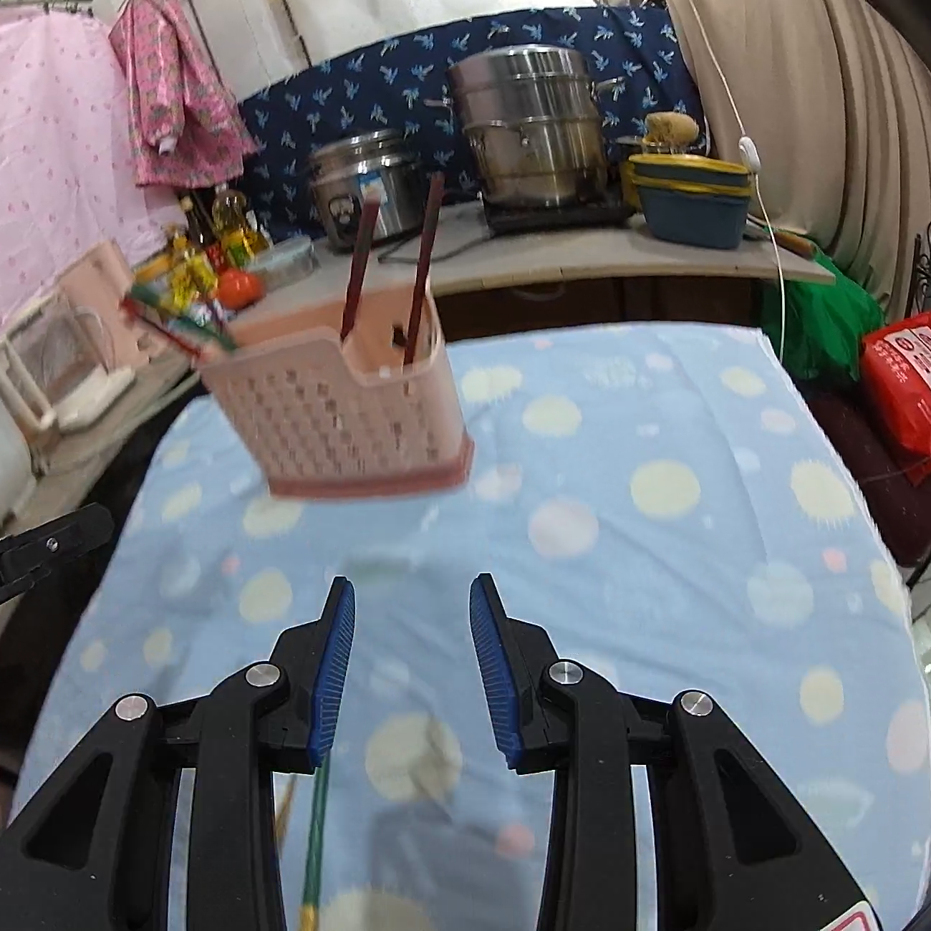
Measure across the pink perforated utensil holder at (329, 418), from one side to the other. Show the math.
Physical span ≈ 15.3 cm
Opposite edges: (317, 305), (351, 497)
Span in the image = √((351 - 317)² + (497 - 305)²) = 195 px
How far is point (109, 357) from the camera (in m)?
0.62
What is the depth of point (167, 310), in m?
0.24
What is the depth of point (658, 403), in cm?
33.4
